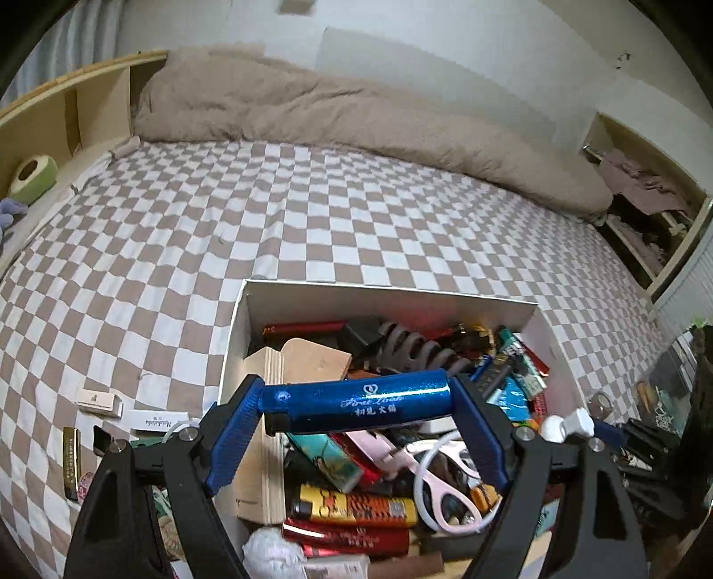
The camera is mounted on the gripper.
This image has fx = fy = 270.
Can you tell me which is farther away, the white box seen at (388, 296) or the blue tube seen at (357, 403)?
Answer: The white box.
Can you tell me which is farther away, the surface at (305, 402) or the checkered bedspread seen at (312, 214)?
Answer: The checkered bedspread seen at (312, 214).
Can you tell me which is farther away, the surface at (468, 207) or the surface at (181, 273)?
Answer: The surface at (468, 207).
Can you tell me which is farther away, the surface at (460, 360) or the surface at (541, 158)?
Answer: The surface at (541, 158).
